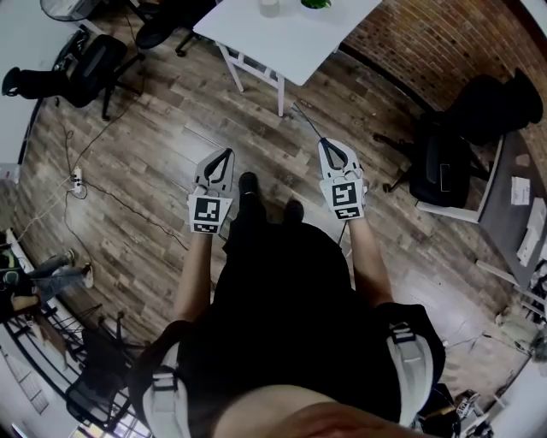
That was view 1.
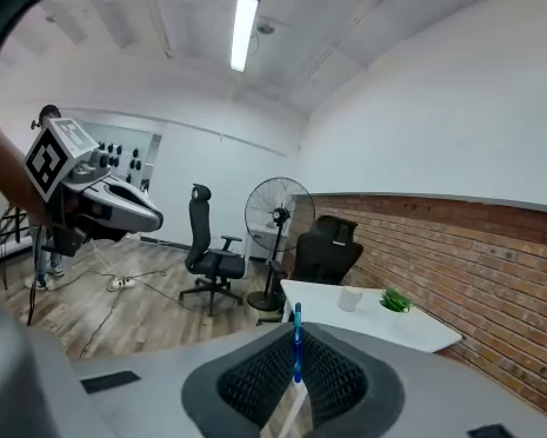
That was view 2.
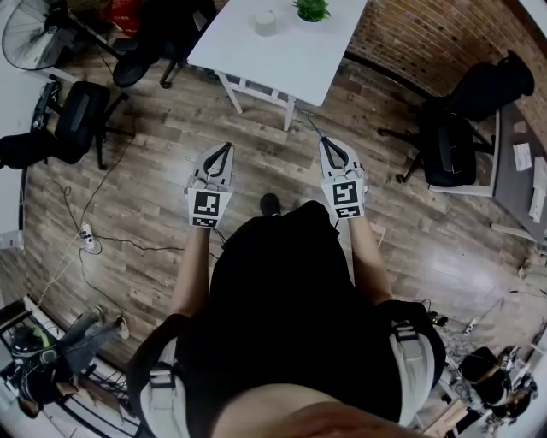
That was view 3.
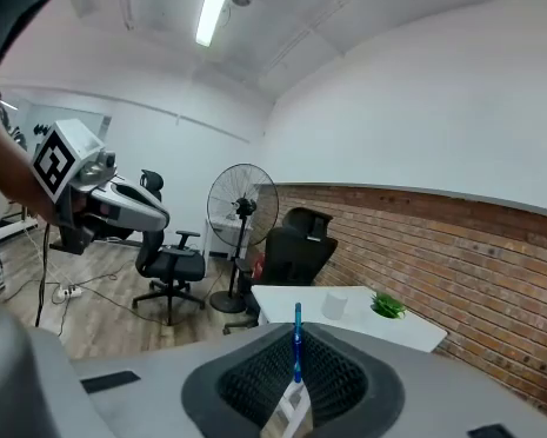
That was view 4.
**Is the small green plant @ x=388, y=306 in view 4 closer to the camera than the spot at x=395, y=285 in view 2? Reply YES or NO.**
YES

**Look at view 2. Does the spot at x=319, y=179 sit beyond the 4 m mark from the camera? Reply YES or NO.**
NO

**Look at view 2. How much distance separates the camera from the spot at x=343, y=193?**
about 1.71 m

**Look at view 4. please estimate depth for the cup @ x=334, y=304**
about 0.60 m

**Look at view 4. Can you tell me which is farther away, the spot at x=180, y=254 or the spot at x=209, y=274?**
the spot at x=209, y=274

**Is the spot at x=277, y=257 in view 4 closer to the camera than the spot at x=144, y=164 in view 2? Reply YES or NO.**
YES

